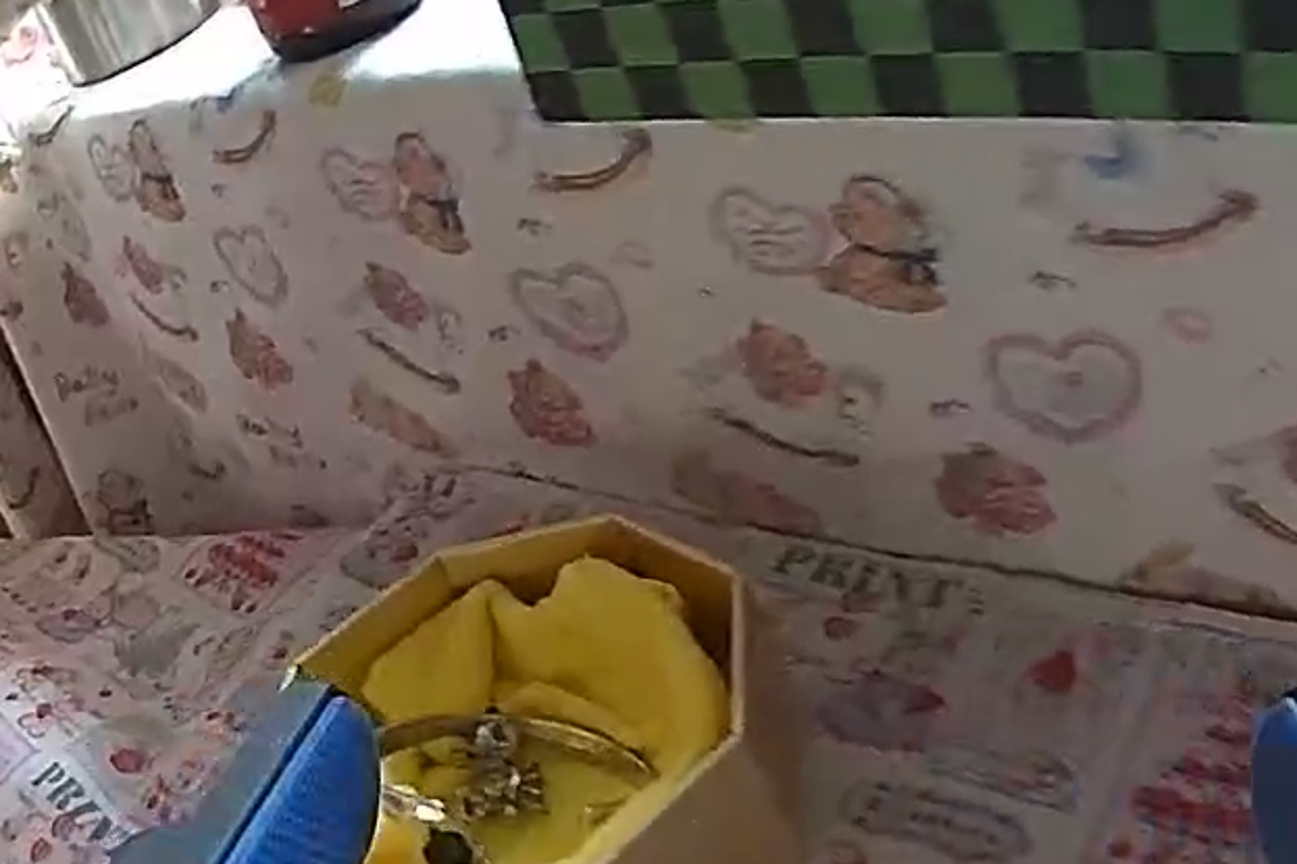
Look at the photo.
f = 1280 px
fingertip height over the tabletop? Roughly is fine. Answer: 13 centimeters.
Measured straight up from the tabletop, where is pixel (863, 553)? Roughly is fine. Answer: 0 centimeters.
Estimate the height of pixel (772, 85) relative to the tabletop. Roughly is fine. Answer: 15 centimeters.
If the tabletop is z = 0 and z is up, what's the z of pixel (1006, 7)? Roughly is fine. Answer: 16 centimeters.
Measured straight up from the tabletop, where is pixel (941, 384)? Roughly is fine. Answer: 6 centimeters.
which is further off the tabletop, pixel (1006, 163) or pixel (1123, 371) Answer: Pixel (1006, 163).
